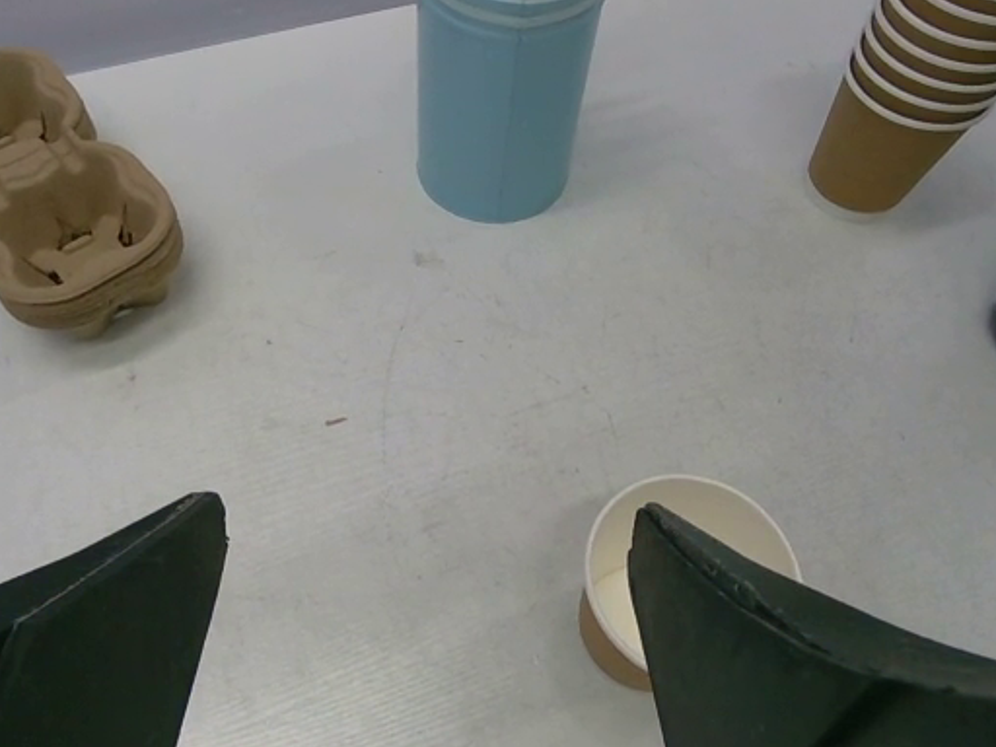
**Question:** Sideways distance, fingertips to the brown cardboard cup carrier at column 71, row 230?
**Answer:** 21.6 centimetres to the left.

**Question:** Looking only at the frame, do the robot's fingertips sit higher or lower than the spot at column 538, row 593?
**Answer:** Higher.

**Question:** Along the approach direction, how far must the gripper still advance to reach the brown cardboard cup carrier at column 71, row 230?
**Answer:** Around 27.9 centimetres.

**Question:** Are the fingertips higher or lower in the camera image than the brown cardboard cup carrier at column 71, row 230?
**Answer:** Lower.

